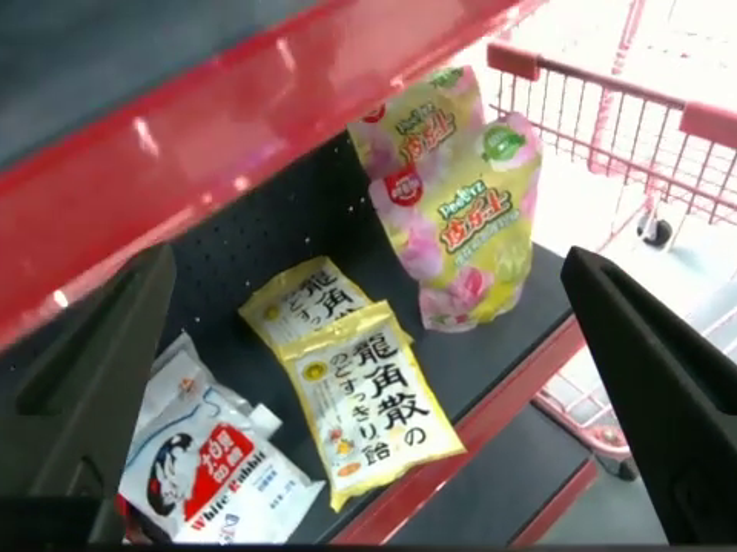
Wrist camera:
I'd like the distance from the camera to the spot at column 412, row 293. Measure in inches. approximately 24 inches
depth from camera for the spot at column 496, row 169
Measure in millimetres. approximately 484 millimetres
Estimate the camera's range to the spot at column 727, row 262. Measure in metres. approximately 1.21 metres
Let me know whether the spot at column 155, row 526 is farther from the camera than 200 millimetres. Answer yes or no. yes
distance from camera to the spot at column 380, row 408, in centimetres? approximately 49 centimetres
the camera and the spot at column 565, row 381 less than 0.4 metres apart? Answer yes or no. no
